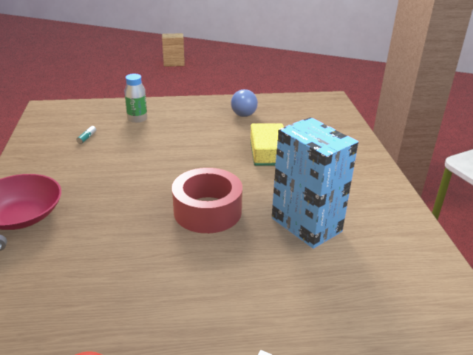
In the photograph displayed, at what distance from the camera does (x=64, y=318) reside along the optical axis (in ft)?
2.006

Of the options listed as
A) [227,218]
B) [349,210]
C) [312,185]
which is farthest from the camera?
[349,210]

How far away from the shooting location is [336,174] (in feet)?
2.212

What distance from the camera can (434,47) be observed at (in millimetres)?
1923

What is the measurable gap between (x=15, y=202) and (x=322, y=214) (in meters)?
0.483

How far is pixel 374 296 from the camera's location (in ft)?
2.140

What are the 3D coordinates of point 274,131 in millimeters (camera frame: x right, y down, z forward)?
(72, -87, 944)

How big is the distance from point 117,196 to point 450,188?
2028mm

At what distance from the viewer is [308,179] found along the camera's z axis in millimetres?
681

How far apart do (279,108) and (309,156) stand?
1.531 feet

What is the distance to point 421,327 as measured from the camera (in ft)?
2.007

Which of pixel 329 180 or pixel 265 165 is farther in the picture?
pixel 265 165

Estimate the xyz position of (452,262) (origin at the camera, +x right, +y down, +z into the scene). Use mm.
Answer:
(306, 121, 708)

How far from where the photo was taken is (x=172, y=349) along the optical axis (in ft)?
1.894

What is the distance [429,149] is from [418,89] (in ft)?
1.000

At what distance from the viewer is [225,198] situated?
0.744 m

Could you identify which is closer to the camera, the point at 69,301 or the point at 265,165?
the point at 69,301
